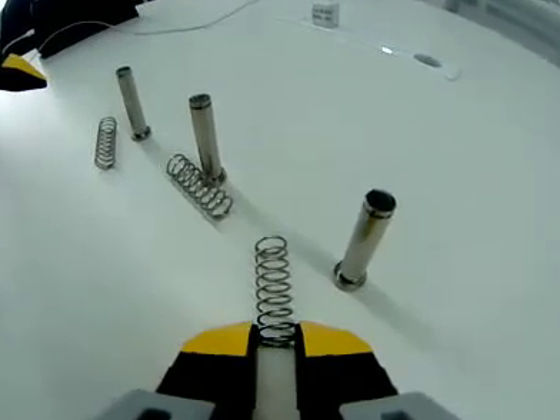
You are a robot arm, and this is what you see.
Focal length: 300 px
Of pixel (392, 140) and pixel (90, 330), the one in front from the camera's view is pixel (90, 330).
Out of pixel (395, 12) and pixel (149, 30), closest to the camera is pixel (149, 30).
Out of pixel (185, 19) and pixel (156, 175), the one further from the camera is pixel (185, 19).
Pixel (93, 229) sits 157 millimeters from the camera.
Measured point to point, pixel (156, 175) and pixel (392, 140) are 173 millimeters apart.
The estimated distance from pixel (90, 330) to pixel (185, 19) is 508 millimeters.
